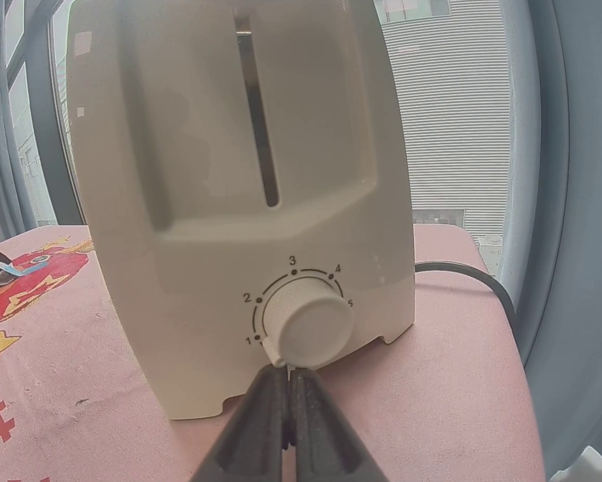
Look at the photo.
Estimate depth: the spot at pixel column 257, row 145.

8.1 centimeters or so.

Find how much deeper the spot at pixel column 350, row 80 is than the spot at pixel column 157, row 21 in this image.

3.1 centimeters farther.

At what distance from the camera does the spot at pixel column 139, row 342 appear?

Somewhere near 8.0 centimeters.

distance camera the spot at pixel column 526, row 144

28.6 centimeters.

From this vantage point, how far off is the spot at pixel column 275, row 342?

It's roughly 8.1 centimeters from the lens.

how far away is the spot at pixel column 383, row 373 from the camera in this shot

Depth: 11.0 centimeters.

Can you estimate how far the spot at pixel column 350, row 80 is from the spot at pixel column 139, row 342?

approx 11.8 centimeters

